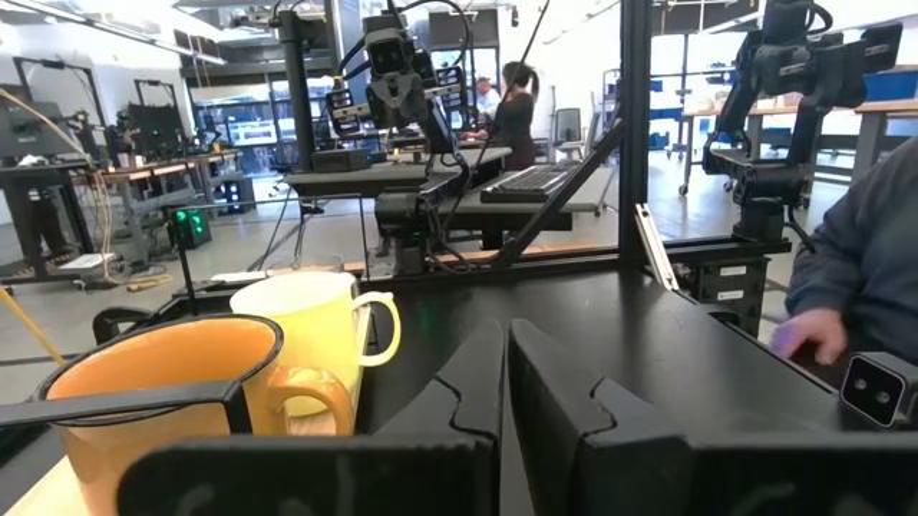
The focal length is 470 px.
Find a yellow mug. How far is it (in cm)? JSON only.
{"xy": [304, 300], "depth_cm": 33.9}
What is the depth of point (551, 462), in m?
0.072
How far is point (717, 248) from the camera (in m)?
0.779
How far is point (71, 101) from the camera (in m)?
4.097
